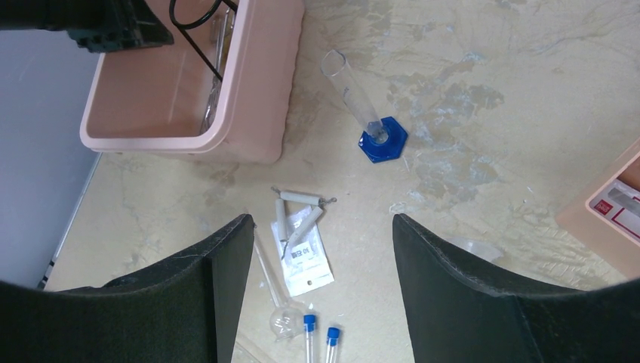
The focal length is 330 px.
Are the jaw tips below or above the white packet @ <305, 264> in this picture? Above.
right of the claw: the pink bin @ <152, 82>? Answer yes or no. No.
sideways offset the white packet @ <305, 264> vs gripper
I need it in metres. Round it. Left: 0.02 m.
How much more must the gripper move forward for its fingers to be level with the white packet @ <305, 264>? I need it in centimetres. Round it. 9 cm.
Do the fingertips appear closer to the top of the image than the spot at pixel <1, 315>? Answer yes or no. Yes.
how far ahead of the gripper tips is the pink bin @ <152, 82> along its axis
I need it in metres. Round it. 0.31 m.
